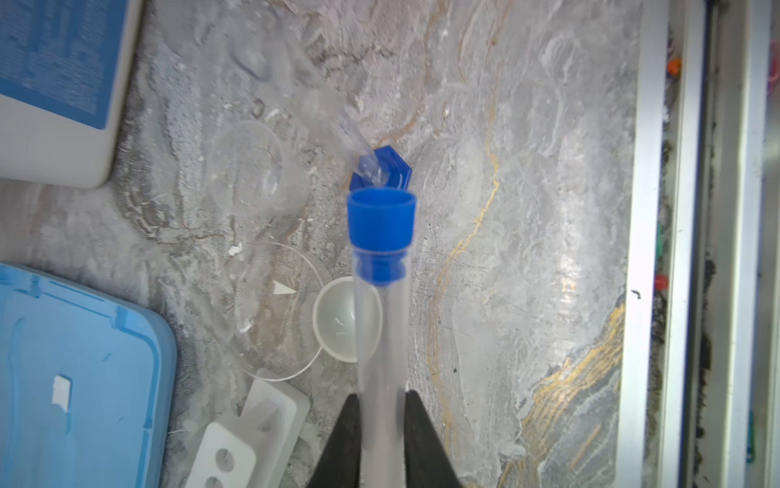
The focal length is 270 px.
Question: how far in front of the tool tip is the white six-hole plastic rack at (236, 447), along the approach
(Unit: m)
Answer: 0.033 meters

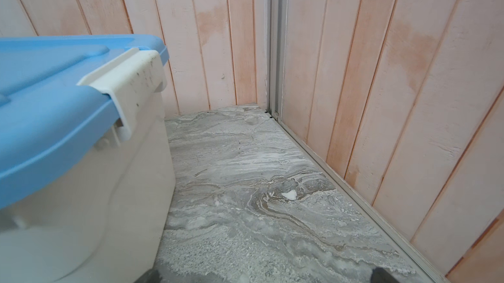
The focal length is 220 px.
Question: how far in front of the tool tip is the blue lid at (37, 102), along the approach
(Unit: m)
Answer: 0.042 meters

